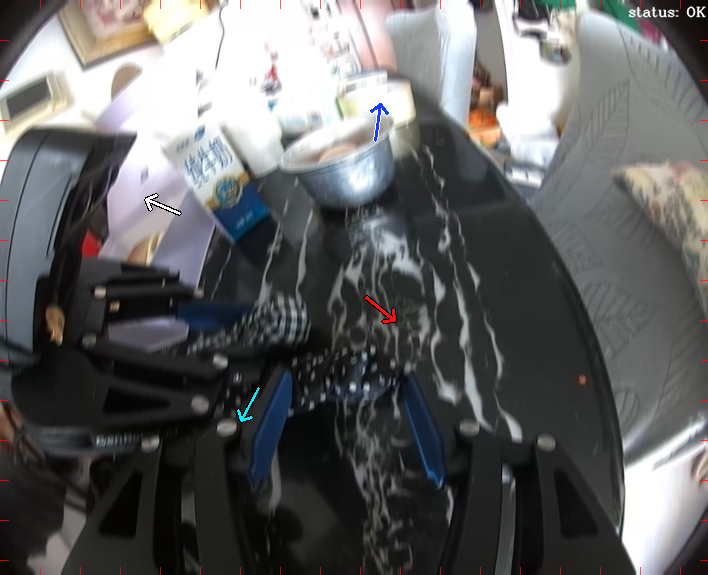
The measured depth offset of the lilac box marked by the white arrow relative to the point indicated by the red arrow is 143 millimetres.
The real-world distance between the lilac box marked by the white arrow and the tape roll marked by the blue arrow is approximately 347 millimetres.
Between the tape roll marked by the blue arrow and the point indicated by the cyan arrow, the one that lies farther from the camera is the tape roll marked by the blue arrow.
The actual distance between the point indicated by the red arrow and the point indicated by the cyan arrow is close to 98 millimetres.
